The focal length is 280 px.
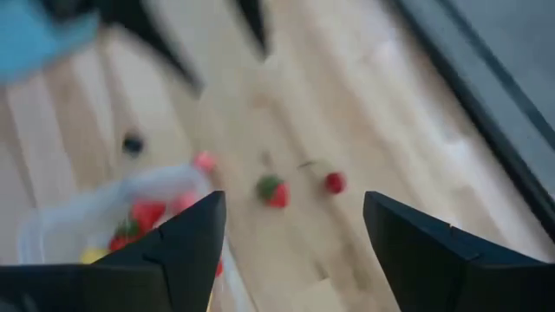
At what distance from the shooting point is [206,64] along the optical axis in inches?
14.89

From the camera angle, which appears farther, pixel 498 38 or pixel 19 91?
pixel 498 38

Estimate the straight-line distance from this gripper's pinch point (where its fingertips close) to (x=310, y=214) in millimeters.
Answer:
231

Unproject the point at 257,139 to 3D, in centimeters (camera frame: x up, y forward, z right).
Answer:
(2.1, 35.4, -2.3)

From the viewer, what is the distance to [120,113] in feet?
1.147

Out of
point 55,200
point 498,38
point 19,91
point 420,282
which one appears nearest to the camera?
point 420,282

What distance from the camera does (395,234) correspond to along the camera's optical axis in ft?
0.282

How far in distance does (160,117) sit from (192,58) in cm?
9.2

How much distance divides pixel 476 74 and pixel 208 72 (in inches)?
14.70

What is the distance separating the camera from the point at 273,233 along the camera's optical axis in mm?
324

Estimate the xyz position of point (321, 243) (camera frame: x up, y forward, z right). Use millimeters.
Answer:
(-101, 325, 52)

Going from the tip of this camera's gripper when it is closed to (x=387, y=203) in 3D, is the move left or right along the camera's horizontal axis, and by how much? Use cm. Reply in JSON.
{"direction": "right", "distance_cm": 2.6}

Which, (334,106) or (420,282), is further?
(334,106)

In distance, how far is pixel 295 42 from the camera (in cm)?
39.9

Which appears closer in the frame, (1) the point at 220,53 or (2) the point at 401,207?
(2) the point at 401,207

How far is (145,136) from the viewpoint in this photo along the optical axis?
0.344 m

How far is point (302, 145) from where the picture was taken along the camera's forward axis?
1.169ft

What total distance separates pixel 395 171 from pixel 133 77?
0.356 meters

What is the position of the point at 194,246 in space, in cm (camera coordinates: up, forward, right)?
(-2.3, 7.2, -2.1)

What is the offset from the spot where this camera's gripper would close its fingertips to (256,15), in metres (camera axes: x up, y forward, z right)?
(0.127, 0.109, -0.026)

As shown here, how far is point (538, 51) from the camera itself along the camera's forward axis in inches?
16.84

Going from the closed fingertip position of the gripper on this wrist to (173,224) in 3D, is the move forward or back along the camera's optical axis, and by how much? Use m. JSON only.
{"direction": "back", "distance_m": 0.034}

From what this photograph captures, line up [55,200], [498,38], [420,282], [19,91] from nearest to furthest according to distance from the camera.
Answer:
[420,282] → [55,200] → [19,91] → [498,38]

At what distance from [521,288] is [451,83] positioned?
0.418 metres

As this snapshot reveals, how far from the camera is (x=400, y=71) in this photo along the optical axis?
39.8 cm

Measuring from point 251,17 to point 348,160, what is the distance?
0.680 feet

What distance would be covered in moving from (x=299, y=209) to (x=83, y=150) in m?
0.265
